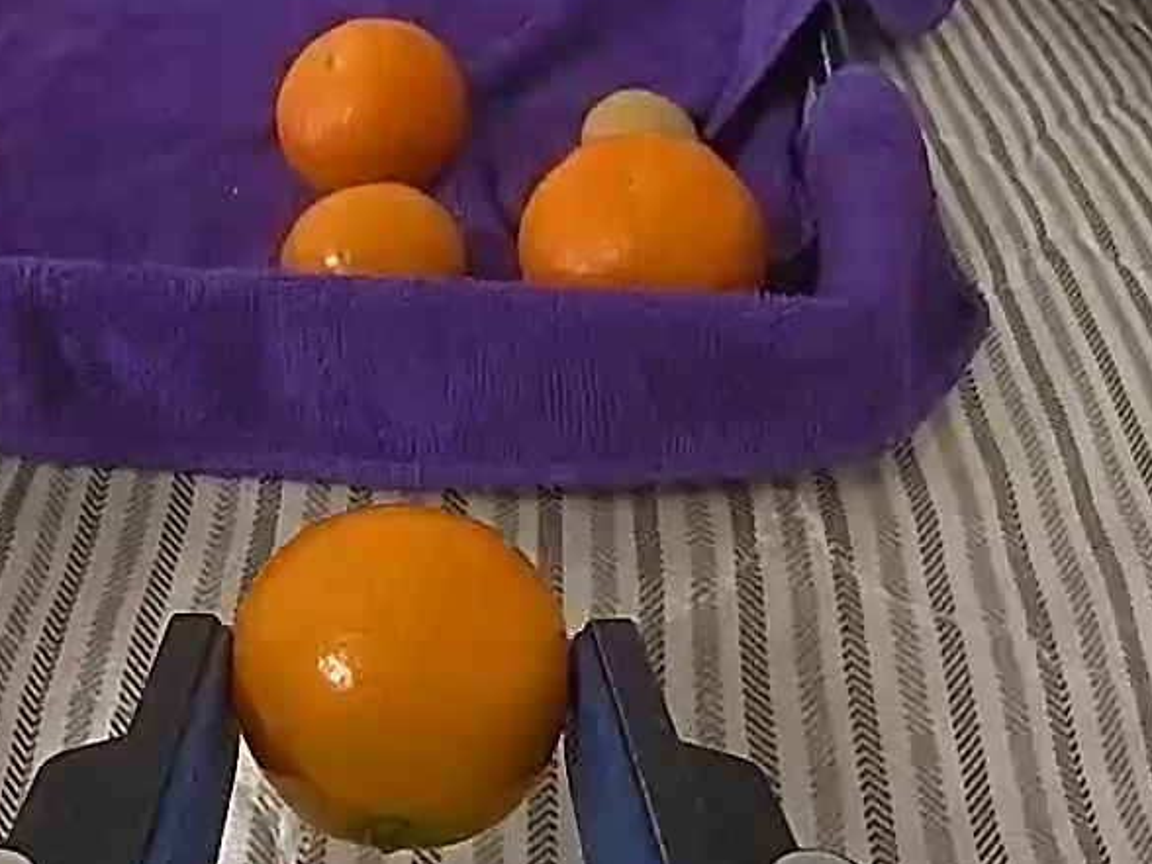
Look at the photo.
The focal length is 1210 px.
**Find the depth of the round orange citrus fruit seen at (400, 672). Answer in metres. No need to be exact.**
About 0.11 metres.

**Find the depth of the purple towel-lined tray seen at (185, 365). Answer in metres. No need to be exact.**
About 0.20 metres.

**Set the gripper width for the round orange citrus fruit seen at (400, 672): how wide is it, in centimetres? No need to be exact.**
Somewhere near 3 centimetres.

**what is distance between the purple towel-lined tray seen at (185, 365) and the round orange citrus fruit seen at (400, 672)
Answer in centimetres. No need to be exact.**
Approximately 10 centimetres.

